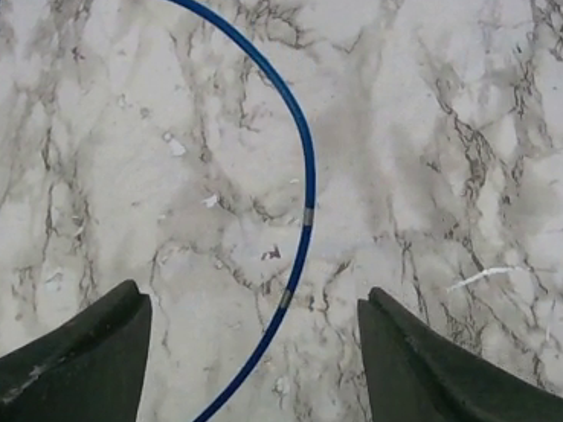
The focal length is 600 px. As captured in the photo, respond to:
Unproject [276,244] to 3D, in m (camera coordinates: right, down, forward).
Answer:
(-0.002, 0.016, 0.286)

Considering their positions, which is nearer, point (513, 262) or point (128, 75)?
point (513, 262)

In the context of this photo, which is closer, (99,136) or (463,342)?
(463,342)

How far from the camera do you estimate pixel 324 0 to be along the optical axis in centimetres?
34.2

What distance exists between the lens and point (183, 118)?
1.099ft

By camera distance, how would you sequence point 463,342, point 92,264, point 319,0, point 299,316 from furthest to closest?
1. point 319,0
2. point 92,264
3. point 299,316
4. point 463,342

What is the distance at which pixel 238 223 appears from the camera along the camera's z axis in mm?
297

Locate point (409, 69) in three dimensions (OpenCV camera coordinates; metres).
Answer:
(0.065, -0.072, 0.306)

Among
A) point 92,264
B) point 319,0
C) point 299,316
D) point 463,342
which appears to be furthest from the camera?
point 319,0

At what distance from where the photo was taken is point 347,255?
274 mm

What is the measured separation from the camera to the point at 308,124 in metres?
0.310

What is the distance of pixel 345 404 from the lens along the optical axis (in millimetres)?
247

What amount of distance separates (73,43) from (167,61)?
0.250ft

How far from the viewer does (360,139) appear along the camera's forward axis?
298 millimetres

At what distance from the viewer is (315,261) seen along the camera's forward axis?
10.91 inches

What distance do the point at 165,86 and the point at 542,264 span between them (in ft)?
0.735

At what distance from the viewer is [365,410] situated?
0.244 metres

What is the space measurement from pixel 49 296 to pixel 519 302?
22.9cm

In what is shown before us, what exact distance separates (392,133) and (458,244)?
66mm

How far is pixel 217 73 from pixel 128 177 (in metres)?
0.077

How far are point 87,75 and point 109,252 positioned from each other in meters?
0.125

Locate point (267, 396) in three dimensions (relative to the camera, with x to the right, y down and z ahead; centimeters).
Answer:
(-0.6, 8.1, 25.7)

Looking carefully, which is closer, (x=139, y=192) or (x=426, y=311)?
(x=426, y=311)
